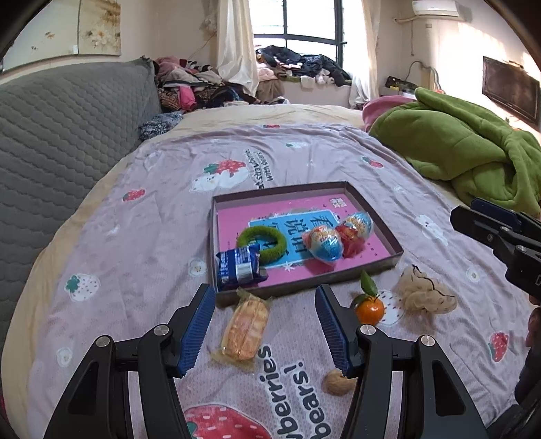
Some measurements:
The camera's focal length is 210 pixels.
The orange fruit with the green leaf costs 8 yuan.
Guess how far the leaf at (368,283) is from the lens. Use m. Roughly is fine. Leave out the unit.
Answer: 0.25
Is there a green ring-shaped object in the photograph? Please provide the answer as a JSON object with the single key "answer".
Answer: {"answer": "yes"}
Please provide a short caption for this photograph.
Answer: Robot grippers surround a bed on which a shallow box and several small items have been placed.
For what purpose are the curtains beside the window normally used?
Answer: Blocking light and providing privacy
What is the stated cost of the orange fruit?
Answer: The stated cost of the orange fruit is 8 yuan.
